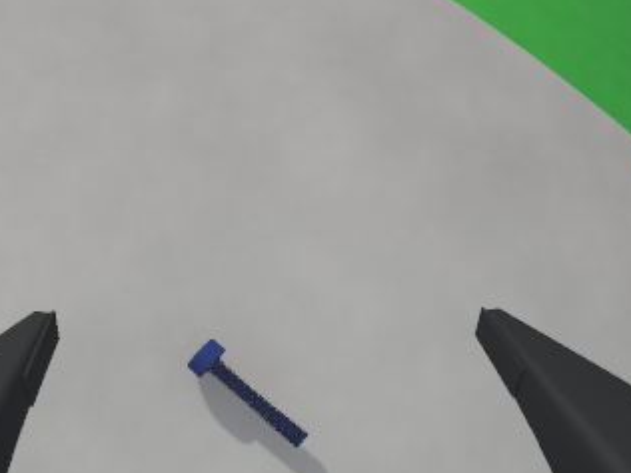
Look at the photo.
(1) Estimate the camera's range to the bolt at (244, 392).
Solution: The camera is 6.5 in from the bolt at (244, 392).
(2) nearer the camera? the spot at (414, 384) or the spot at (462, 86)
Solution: The spot at (414, 384) sits closer.
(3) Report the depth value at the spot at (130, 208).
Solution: The camera is 7.3 in from the spot at (130, 208).
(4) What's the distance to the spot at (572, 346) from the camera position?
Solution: Looks like 7.9 in.
